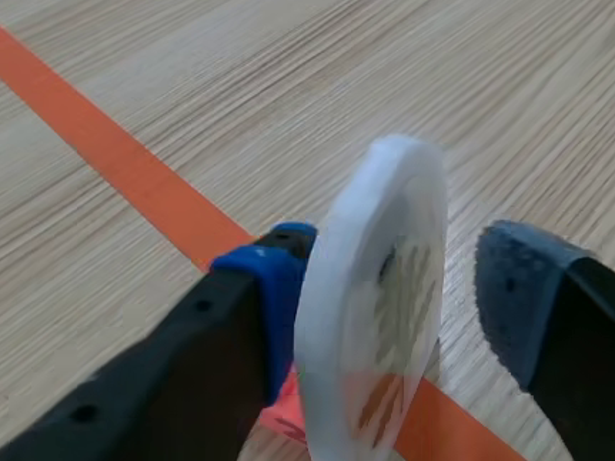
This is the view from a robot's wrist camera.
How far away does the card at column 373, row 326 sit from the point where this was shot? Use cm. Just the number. 8.7
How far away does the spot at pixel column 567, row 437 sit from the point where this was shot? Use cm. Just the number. 10.7
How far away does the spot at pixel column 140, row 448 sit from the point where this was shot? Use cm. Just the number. 7.7
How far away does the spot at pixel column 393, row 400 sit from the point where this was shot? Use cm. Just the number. 12.0
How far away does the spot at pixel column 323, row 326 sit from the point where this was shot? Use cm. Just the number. 7.2
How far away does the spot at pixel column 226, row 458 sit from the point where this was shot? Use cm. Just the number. 10.7
